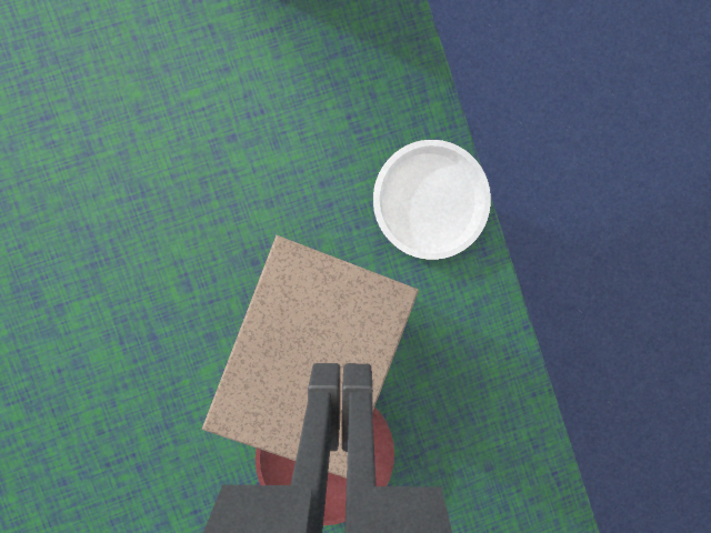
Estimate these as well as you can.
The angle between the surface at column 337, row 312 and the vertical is 90°.
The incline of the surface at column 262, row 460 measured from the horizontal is 61°.
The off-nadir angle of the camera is 6°.
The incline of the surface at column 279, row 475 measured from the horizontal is 43°.
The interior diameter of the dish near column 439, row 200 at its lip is 72 millimeters.
